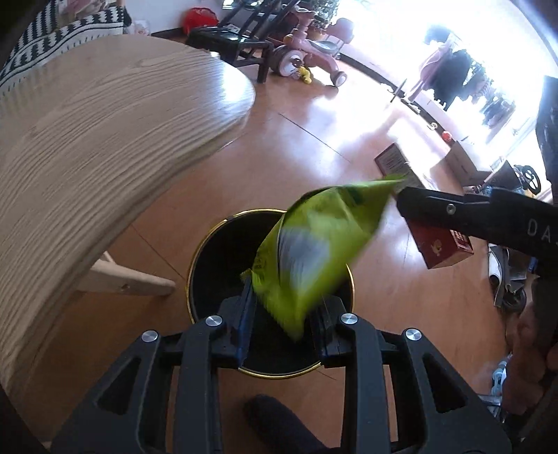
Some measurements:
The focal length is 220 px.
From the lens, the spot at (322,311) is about 8 centimetres away.
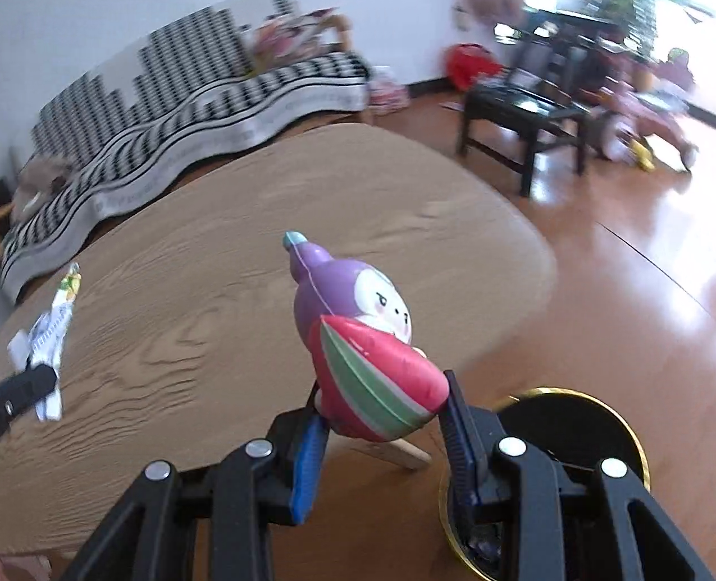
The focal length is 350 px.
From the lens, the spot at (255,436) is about 21 centimetres away.
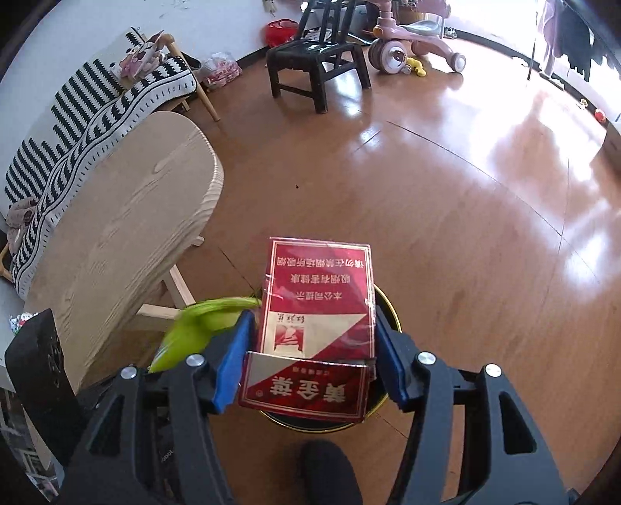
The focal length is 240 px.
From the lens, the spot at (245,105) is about 117 centimetres away.
